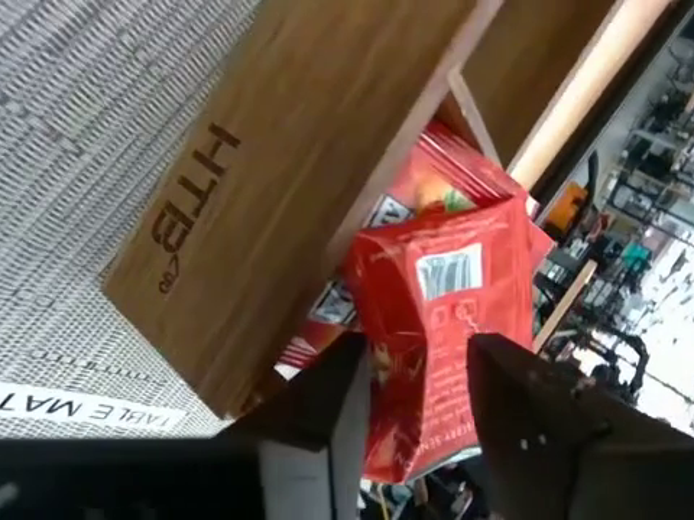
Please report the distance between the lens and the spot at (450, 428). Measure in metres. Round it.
Approximately 0.11 metres.
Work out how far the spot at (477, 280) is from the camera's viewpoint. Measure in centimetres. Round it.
That's 11 centimetres.
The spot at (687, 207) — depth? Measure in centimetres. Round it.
I'd estimate 387 centimetres.
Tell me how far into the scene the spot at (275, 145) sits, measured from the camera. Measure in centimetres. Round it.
About 9 centimetres.
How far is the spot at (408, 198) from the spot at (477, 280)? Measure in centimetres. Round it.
I'd say 3 centimetres.
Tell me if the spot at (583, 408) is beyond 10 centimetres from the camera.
No.
